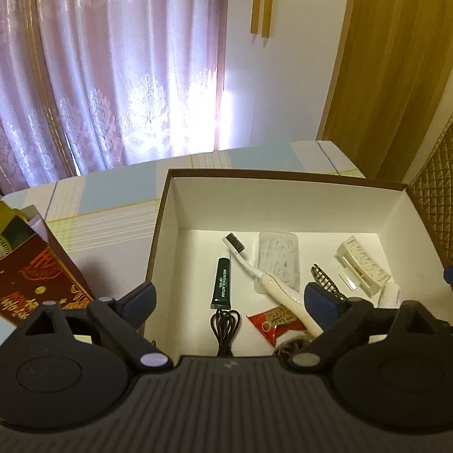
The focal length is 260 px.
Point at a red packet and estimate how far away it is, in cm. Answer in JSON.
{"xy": [277, 322], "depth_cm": 27.7}
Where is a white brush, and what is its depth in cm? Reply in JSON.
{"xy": [265, 275], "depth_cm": 30.6}
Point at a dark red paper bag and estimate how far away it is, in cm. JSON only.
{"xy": [28, 279], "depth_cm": 18.0}
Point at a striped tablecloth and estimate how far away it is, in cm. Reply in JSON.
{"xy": [104, 198], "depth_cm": 42.7}
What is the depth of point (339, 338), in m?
0.068
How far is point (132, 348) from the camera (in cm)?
6.2
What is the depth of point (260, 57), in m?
0.765
